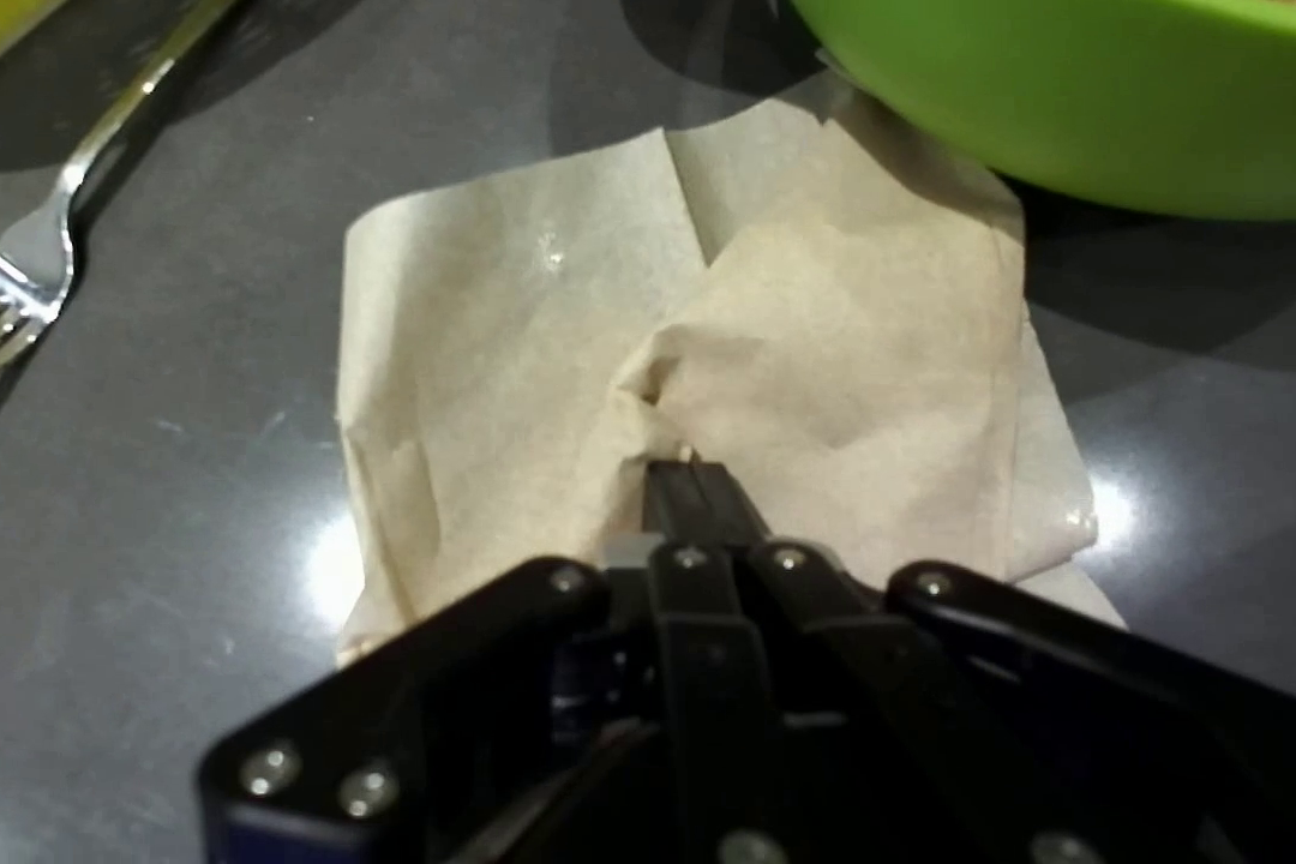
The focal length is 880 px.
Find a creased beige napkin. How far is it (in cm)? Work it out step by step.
Pixel: (822, 325)
Edges: (336, 390), (1043, 353)
Span in the image = √((1043 - 336)² + (390 - 353)²) = 708 px
Actual span ≈ 14.7 cm
Depth = focal length · actual span / span in the image = 880 · 14.7 / 708 = 18.3 cm
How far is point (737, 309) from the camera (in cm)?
18.0
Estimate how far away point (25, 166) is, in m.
0.223
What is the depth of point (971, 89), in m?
0.136
